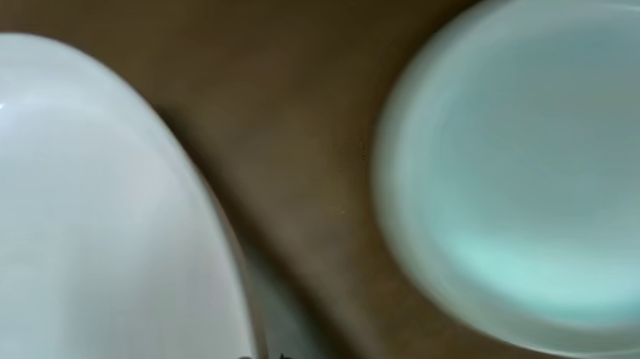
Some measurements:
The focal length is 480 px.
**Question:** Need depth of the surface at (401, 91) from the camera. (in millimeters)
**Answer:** Close to 301 mm.

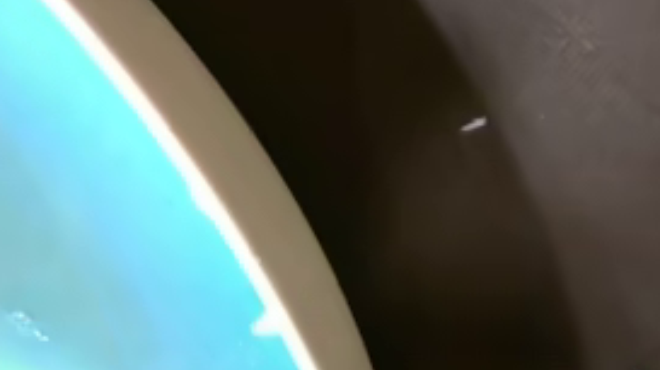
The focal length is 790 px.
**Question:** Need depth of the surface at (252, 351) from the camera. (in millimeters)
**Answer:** Close to 89 mm.

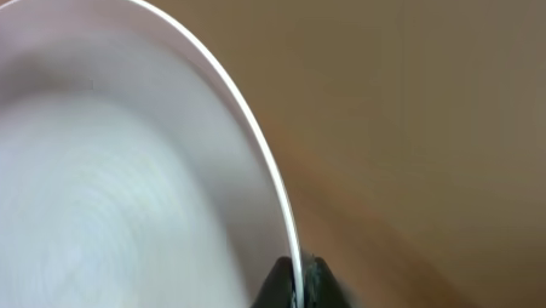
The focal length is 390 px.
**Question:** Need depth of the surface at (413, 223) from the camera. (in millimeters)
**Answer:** Close to 705 mm.

